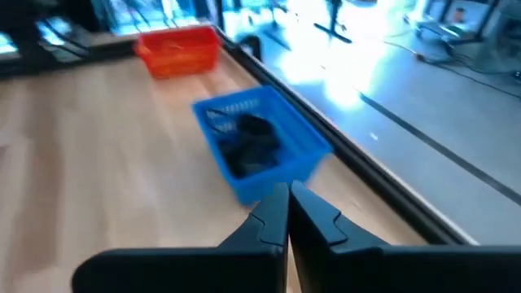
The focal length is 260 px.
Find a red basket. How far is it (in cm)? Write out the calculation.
Pixel: (177, 51)
Endpoints: (140, 57), (219, 46)
Size in pixels = √((219 − 140)² + (57 − 46)²) = 80 px
Physical size ≈ 14.2 cm
Distance from the camera = focal length × physical size / size in pixels = 260 × 14.2 / 80 = 46.1 cm
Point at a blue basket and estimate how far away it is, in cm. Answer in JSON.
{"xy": [259, 102], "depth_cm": 37.3}
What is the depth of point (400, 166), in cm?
153.0
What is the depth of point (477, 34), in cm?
264.4
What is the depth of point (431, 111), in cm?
195.8
